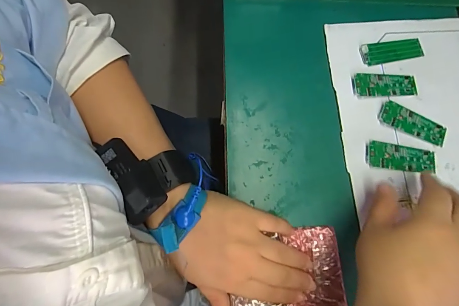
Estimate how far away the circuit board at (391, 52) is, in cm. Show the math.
Opposite edges: (361, 56), (421, 46)
Real span ≈ 7.4 cm
Span in the image = √((421 - 361)² + (56 - 46)²) = 61 px
Focal length ≈ 290 px
Distance = focal length × real span / span in the image = 290 × 7.4 / 61 = 35.2 cm
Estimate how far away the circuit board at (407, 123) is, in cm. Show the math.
Opposite edges: (380, 109), (444, 137)
Real span ≈ 7.9 cm
Span in the image = √((444 - 380)² + (137 - 109)²) = 70 px
Distance = focal length × real span / span in the image = 290 × 7.9 / 70 = 32.7 cm
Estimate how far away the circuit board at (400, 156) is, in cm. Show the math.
Opposite edges: (365, 152), (435, 163)
Real span ≈ 7.7 cm
Span in the image = √((435 - 365)² + (163 - 152)²) = 71 px
Distance = focal length × real span / span in the image = 290 × 7.7 / 71 = 31.5 cm
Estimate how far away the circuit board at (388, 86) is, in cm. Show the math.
Opposite edges: (352, 85), (415, 85)
Real span ≈ 7.4 cm
Span in the image = 415 - 352 = 63 px
Distance = focal length × real span / span in the image = 290 × 7.4 / 63 = 34.1 cm
